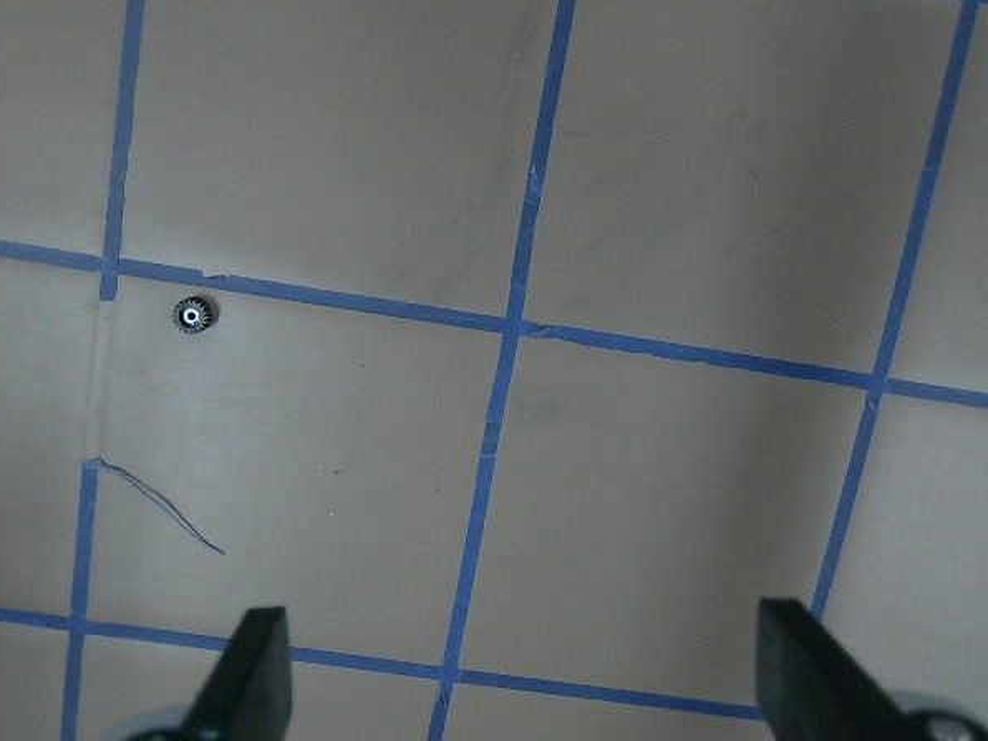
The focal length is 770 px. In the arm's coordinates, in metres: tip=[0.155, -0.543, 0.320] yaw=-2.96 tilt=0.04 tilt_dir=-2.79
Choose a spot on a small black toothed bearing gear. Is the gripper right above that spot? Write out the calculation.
Small black toothed bearing gear: at (194, 314)
Going straight down, the gripper lands at: (463, 381)
Offset right in the picture ≈ -0.161 m
Offset up in the picture ≈ 0.046 m
Picture right, in the arm's axes = (cos(yaw), sin(yaw)) = (cos(-2.96), sin(-2.96)) = (-0.984, -0.181)
Picture up, in the arm's axes = (-sin(yaw), cos(yaw)) = (0.181, -0.984)
Move = offset right × picture right + offset up × picture up = -0.161 × (-0.984, -0.181) + 0.046 × (0.181, -0.984) = (0.167, -0.016) m
Target = tip + move = (0.155, -0.543) + (0.167, -0.016) = (0.322, -0.559) m
Length of the move = √(0.167² + (-0.016)²) = 0.168 m
Lined up (within 0.02 m)? 0.168 ≥ 0.02, so no
